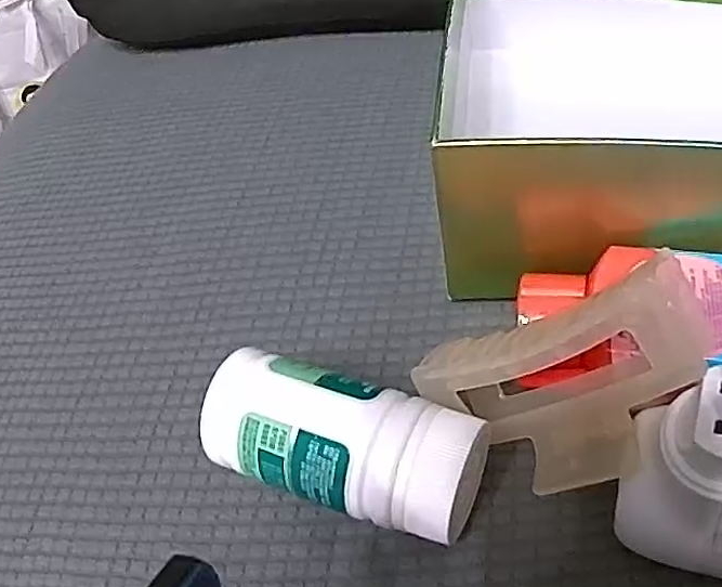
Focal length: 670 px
Please compare pixel (383, 40) and pixel (721, 187) and say which is nearer to the camera.
Options: pixel (383, 40) | pixel (721, 187)
Answer: pixel (721, 187)
Looking at this photo, what's the depth of pixel (265, 120)?
Options: 13.8 inches | 6.7 inches
Answer: 13.8 inches
Report the depth value at pixel (151, 94).
Options: 15.7 inches | 24.3 inches
Answer: 15.7 inches
dist pixel (151, 94) to pixel (483, 72)?
Options: 8.1 inches | 5.6 inches
Answer: 8.1 inches
does pixel (251, 253) sit further than 7 inches away from the lens
Options: No | Yes
Answer: Yes
